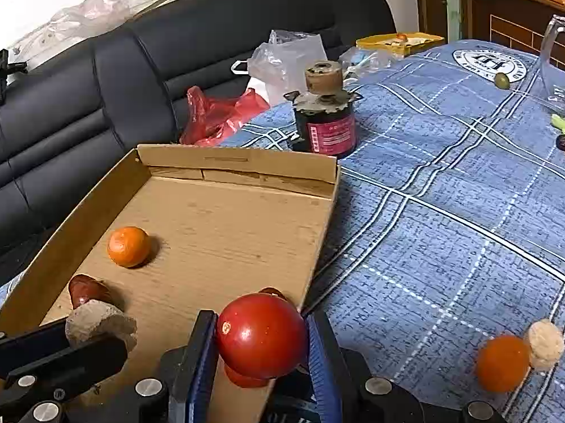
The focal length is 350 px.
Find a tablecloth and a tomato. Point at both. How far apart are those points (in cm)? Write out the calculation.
Tablecloth: at (449, 238), depth ≈ 22.9 cm
Tomato: at (261, 336), depth ≈ 10.2 cm
Gap in the image plane ≈ 14.0 cm
Depth gap = 22.9 − 10.2 = 12.7 cm
Straight-line distance = √(gap in the image plane² + depth gap²) = √(14.0² + 12.7²) = 18.9 cm
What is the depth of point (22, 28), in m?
0.871
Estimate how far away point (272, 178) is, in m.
0.295
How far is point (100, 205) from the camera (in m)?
0.297
